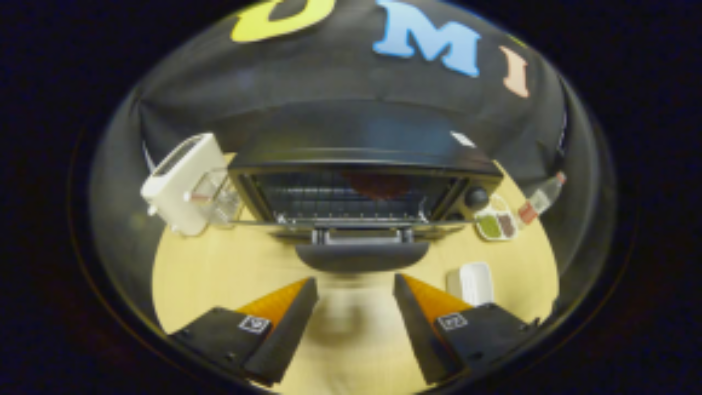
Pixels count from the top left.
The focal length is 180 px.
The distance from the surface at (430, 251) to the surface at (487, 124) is 63 centimetres.
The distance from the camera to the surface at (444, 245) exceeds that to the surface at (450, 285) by 6 centimetres.
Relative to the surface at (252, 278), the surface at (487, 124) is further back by 24 centimetres.
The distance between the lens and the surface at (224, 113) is 40 centimetres.
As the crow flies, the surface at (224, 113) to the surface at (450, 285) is 79 centimetres.
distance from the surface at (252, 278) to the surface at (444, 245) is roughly 34 centimetres
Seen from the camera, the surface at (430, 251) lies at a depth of 27 centimetres.
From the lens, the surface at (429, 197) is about 26 centimetres away.
